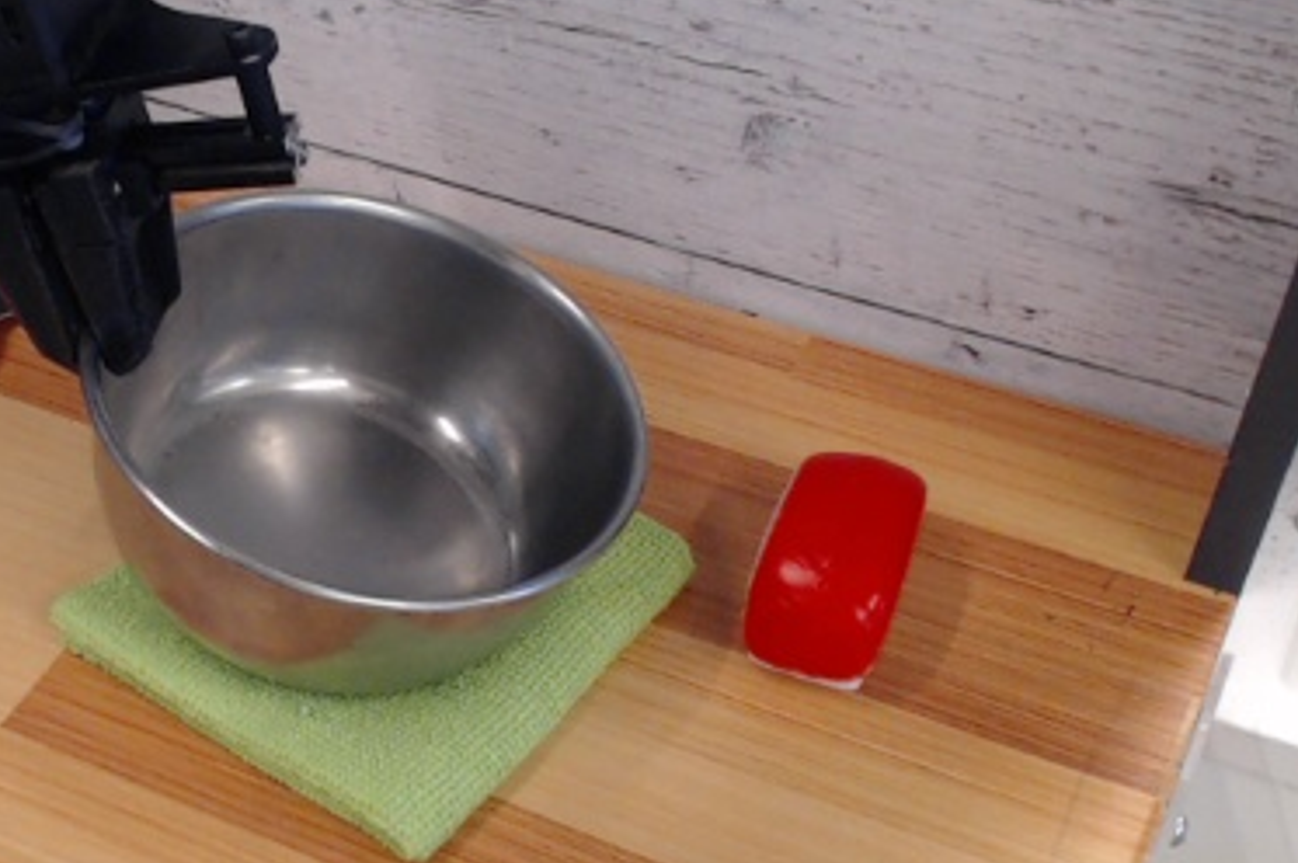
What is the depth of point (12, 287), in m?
0.42
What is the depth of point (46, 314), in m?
0.43
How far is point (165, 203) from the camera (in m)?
0.43
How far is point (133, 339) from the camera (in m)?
0.43
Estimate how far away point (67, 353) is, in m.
0.44
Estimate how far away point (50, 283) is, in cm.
42.8
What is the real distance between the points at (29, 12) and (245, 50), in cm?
3.9
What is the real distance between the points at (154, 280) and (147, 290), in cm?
1.9
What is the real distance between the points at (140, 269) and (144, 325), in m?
0.01
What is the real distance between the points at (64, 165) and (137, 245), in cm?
2.1
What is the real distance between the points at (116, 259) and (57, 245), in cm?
2.5
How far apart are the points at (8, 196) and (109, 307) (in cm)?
2.9
